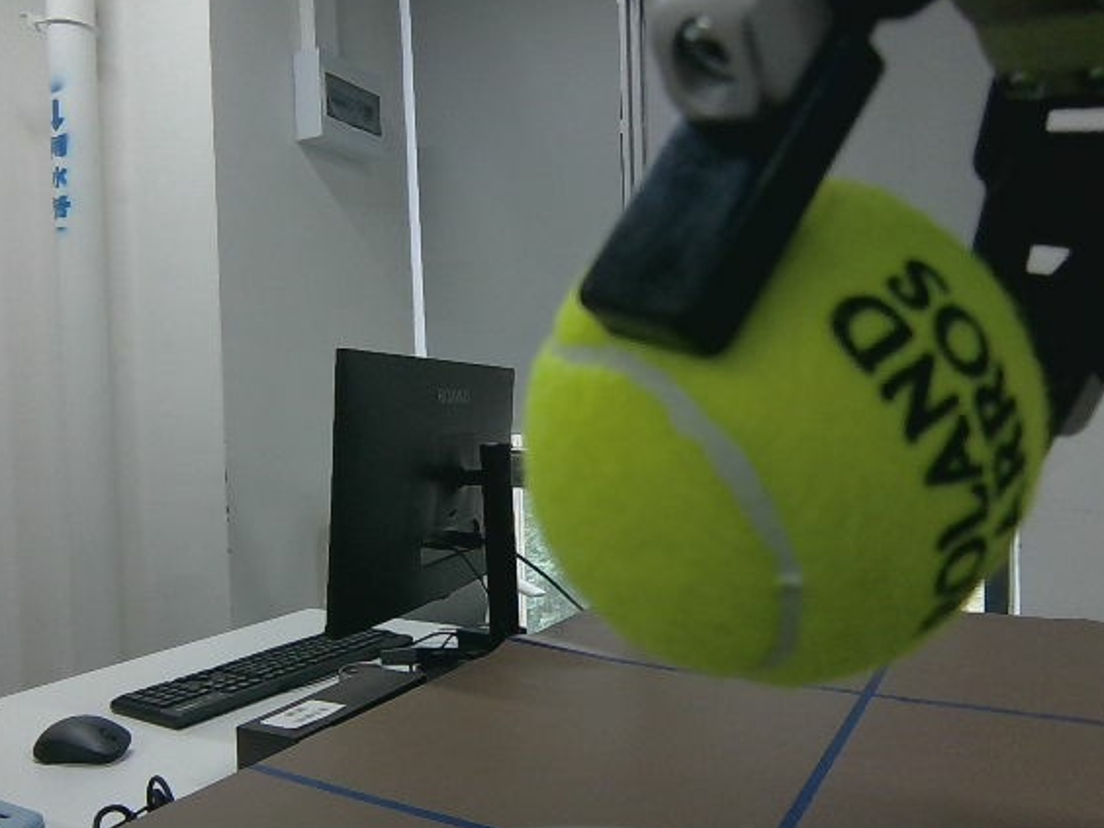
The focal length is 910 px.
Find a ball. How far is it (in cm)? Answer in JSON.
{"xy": [780, 506], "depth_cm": 12.1}
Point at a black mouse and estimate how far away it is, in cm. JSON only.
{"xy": [83, 738], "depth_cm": 100.8}
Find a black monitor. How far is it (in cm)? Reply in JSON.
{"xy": [417, 535], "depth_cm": 114.4}
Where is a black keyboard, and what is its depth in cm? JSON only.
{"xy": [192, 699], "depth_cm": 115.9}
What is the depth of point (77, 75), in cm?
226.2
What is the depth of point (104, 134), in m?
2.36
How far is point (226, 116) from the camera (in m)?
2.27
